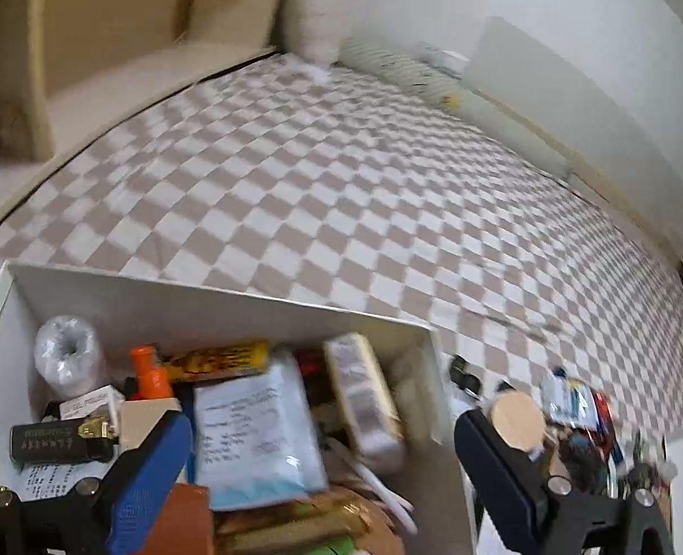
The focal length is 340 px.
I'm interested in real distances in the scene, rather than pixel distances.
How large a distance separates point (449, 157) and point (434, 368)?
2.156 ft

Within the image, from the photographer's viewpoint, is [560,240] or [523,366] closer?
[523,366]

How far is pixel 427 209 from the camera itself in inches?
21.41

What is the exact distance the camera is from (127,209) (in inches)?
12.38

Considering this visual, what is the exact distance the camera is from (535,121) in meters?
1.019

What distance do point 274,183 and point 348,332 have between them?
0.996 feet

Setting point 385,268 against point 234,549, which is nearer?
point 234,549

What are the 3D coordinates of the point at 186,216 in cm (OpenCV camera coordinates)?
(-16.5, -6.9, 34.1)

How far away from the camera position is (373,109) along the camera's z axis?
0.756 meters

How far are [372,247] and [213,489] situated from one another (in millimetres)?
346

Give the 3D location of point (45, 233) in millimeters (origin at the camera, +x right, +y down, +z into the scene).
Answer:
(-302, -58, 255)

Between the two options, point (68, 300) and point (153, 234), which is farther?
point (153, 234)

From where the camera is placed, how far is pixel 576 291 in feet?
1.843

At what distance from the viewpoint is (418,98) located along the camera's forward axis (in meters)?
0.943

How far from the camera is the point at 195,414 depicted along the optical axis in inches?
6.61

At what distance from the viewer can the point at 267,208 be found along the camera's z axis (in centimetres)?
40.2

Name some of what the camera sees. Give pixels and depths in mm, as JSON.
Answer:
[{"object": "orange bottle", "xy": [151, 375], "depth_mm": 166}, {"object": "black lighter", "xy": [56, 442], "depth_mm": 116}, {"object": "white box", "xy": [223, 305], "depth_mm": 170}, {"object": "blue-white packet", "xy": [257, 428], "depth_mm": 155}]

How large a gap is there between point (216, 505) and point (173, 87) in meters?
0.627
